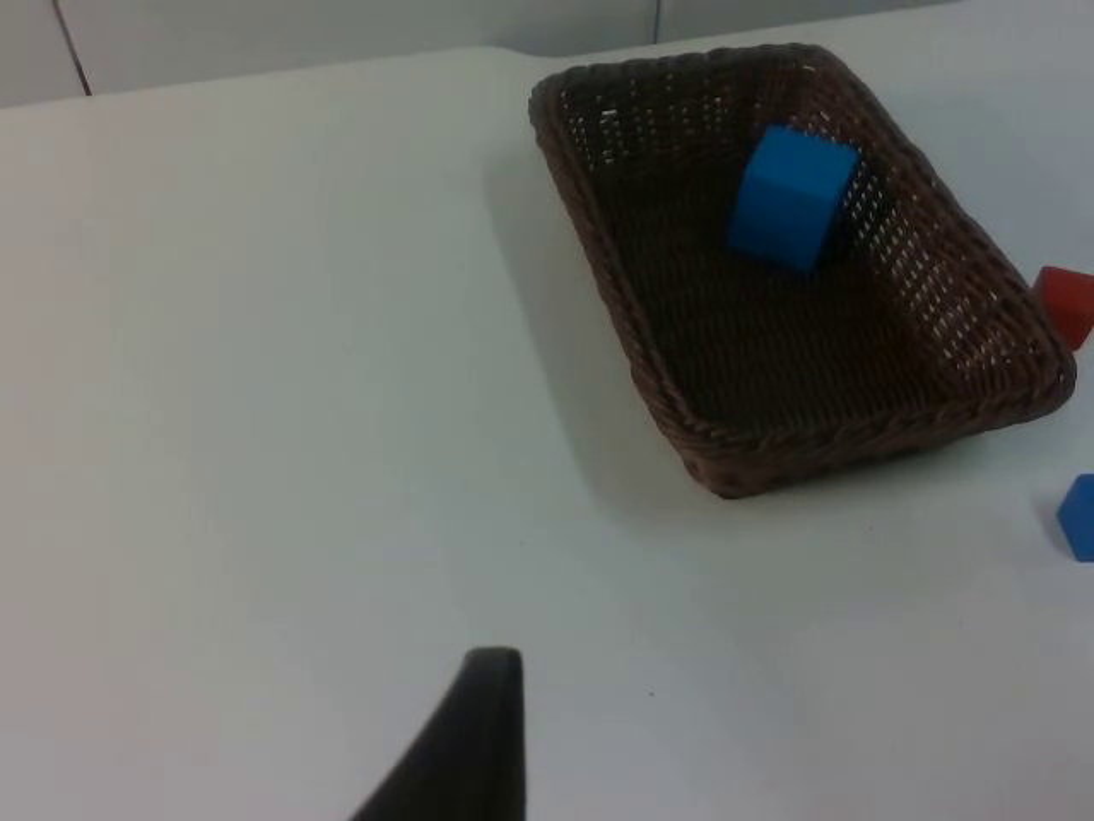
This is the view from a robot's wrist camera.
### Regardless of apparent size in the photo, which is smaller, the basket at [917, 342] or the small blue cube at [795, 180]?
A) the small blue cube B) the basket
A

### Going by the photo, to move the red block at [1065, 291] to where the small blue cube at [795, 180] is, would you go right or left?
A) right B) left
B

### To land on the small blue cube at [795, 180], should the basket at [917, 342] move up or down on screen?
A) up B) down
A

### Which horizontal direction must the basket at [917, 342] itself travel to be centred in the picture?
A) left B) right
A

